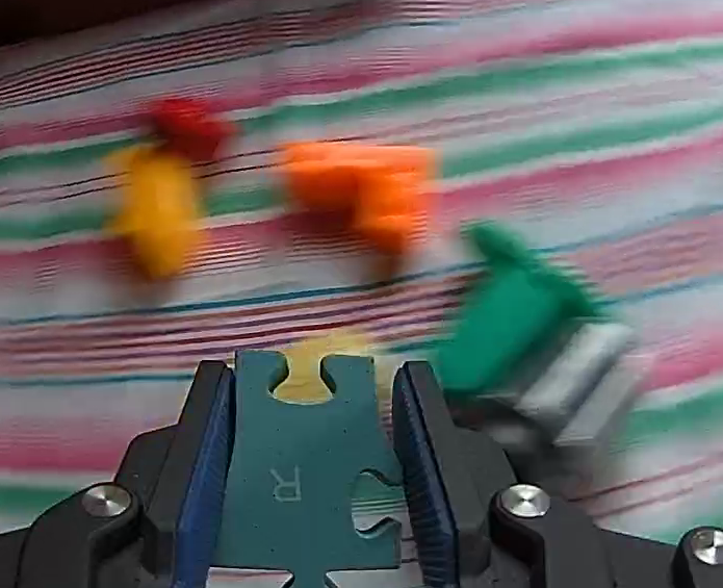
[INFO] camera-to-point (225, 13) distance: 34.9 centimeters
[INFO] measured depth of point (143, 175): 26.9 centimeters
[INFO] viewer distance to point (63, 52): 35.5 centimeters
